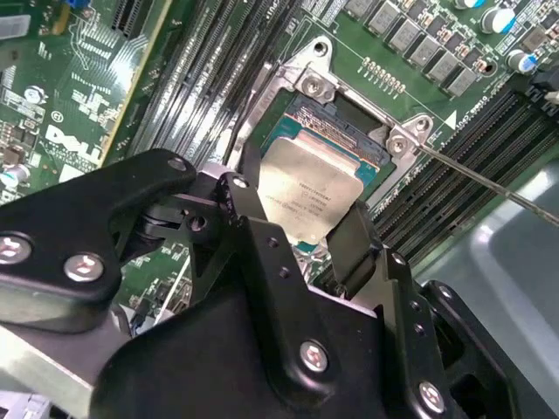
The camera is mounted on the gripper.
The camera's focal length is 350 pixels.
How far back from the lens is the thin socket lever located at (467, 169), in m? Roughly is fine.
0.16

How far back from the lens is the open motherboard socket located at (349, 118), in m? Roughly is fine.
0.15

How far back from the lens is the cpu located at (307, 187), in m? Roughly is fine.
0.14

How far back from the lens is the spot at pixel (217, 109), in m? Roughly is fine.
0.15

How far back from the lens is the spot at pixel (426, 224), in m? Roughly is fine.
0.18

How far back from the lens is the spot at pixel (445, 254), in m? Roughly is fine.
0.19

